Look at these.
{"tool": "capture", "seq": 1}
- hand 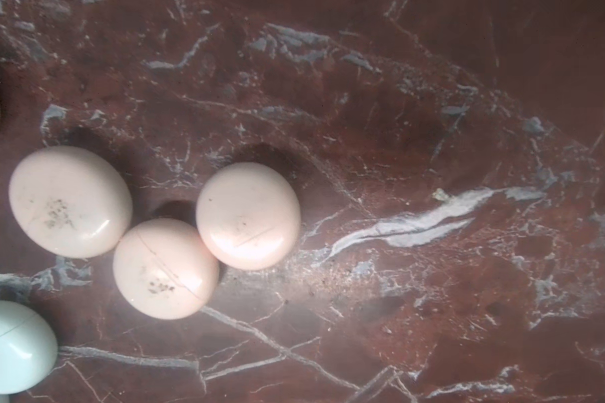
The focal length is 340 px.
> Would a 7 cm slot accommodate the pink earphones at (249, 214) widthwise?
yes
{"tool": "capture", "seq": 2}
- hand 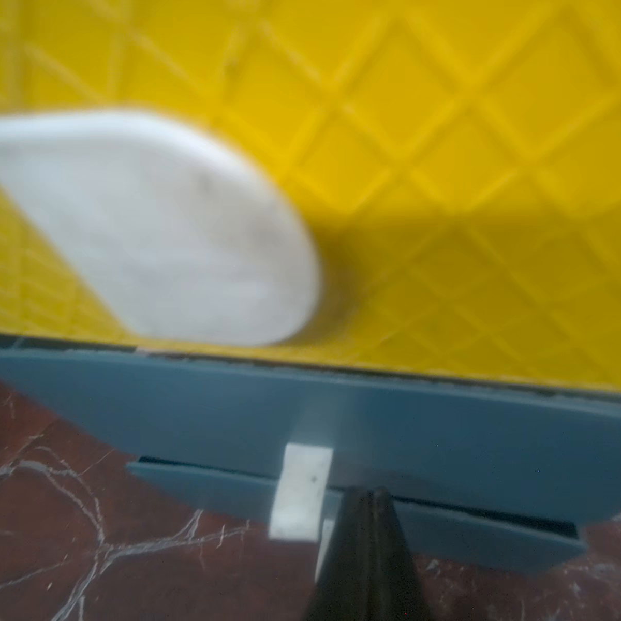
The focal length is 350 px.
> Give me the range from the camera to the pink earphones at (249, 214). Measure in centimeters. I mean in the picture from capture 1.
15.6 cm
